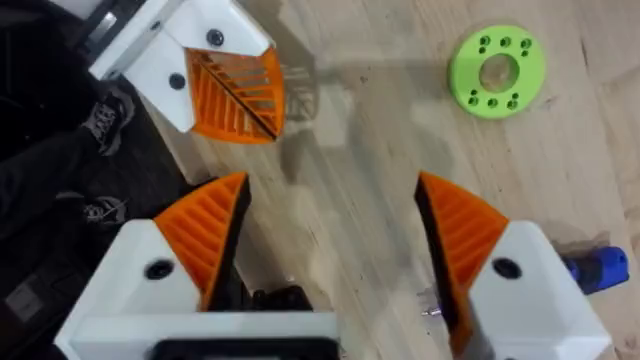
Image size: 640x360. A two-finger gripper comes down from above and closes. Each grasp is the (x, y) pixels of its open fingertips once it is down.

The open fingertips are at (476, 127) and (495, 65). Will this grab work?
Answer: Yes

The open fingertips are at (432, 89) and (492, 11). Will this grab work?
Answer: No

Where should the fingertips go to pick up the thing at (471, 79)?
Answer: [[457, 113], [489, 22]]

